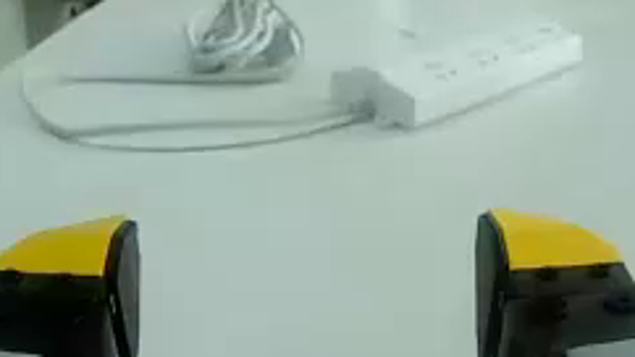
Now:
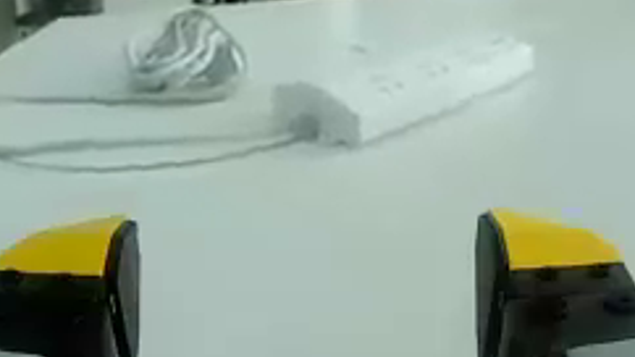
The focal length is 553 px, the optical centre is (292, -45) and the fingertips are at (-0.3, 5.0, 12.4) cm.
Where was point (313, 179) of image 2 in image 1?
[365, 163]
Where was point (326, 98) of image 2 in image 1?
[382, 82]
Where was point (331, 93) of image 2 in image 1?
[386, 77]
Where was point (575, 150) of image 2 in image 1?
[621, 139]
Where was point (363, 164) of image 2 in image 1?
[416, 148]
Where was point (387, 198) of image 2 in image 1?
[439, 182]
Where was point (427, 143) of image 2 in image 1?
[478, 128]
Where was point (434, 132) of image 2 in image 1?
[486, 117]
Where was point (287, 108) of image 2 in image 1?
[344, 93]
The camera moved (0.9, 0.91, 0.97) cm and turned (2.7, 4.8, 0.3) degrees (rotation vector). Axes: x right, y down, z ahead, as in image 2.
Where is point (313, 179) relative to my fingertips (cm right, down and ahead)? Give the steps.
Match in image 1: (365, 163)
Lens distortion: too large to triangulate
Depth ≈ 28.5 cm
Right of the camera ≈ 1.1 cm
Down from the camera ≈ 12.3 cm
Offset = (right, down, depth) − fingertips = (1.1, 12.3, 28.5) − (-0.3, 5.0, 12.4) = (1.4, 7.3, 16.1) cm
Between the fingers? no
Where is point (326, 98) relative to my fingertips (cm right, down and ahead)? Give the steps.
Match in image 1: (382, 82)
Lens distortion: too large to triangulate
Depth ≈ 35.7 cm
Right of the camera ≈ 2.2 cm
Down from the camera ≈ 9.4 cm
Offset = (right, down, depth) − fingertips = (2.2, 9.4, 35.7) − (-0.3, 5.0, 12.4) = (2.5, 4.4, 23.3) cm
Between the fingers? no
